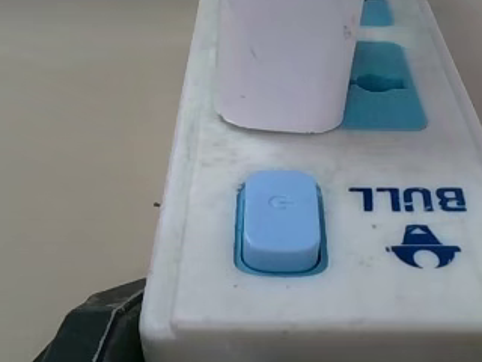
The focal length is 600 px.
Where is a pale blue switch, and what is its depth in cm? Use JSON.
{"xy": [279, 211], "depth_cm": 8.1}
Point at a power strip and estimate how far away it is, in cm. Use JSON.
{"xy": [347, 279], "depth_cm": 7.8}
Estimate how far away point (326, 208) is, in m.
0.087
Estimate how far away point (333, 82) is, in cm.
9.5
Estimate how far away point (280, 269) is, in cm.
7.8
